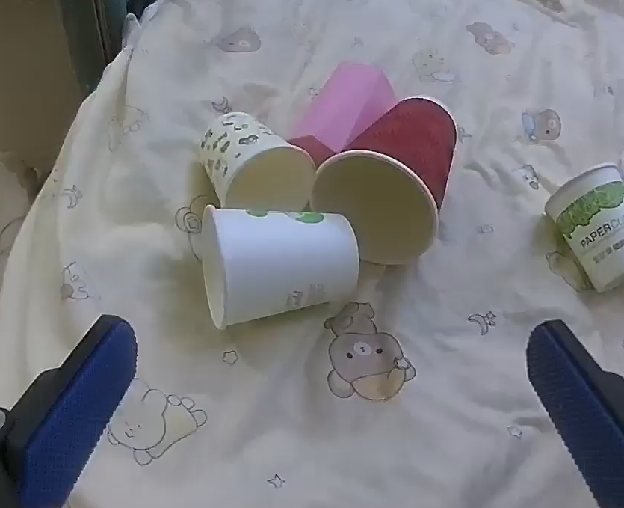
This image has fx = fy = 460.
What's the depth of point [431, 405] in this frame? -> 251mm
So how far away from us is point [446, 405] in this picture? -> 251mm
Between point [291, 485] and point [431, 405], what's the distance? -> 92mm
